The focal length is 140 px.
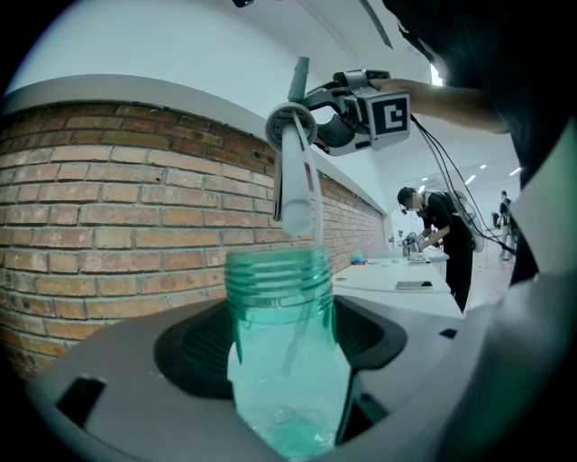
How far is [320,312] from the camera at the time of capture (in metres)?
0.067

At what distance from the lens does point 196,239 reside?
0.347m

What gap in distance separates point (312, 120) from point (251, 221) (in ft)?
1.254

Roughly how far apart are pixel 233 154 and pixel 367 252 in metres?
1.617

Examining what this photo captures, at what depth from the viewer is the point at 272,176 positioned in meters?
0.581

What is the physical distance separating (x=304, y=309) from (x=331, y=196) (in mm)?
985

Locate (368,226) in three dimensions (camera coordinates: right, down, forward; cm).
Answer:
(105.9, -6.1, 161.1)

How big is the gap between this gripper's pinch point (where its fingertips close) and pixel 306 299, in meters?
0.050

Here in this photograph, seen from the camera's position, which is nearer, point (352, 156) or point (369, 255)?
point (352, 156)

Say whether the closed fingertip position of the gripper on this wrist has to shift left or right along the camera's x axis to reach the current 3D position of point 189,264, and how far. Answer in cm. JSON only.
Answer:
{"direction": "left", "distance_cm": 27.4}

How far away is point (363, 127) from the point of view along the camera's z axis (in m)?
0.135

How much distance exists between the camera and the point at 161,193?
0.950ft

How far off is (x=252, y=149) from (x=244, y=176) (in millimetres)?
146

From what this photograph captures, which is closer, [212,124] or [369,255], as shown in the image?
[212,124]

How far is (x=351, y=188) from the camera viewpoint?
1.118 m

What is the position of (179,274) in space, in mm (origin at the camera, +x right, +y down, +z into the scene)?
(-285, 118, 301)

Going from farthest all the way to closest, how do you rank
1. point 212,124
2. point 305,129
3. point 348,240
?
point 348,240
point 212,124
point 305,129

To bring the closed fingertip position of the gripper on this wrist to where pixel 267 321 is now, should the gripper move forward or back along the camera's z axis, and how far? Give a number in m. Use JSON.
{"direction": "back", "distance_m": 0.049}

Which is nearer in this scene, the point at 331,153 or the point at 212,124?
the point at 331,153

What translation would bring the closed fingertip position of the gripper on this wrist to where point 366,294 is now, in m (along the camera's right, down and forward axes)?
(0.321, 0.210, 0.374)

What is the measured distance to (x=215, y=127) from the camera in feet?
1.343

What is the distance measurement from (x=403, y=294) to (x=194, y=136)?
953mm

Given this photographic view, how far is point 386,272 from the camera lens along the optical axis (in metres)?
0.698

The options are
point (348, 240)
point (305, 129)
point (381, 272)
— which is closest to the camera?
point (305, 129)

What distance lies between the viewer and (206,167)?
386 millimetres

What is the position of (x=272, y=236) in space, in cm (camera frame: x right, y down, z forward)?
(-5.5, 2.5, 53.9)

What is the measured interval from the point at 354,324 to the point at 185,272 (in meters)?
0.404
